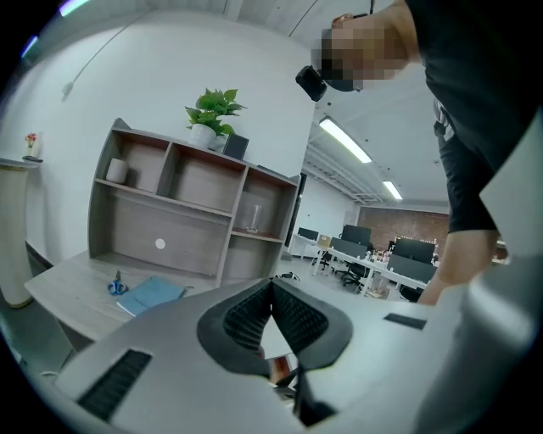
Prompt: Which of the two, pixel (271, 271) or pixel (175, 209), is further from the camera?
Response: Pixel (271, 271)

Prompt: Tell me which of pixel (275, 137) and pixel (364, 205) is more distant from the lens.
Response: Pixel (364, 205)

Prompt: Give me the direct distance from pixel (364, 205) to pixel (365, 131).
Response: 3782 millimetres

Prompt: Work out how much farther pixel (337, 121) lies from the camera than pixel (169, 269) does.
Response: 1163 millimetres

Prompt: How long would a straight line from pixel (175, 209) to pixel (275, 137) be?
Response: 633 millimetres

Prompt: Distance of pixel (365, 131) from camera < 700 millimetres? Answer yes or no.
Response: No

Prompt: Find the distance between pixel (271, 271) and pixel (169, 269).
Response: 509 millimetres

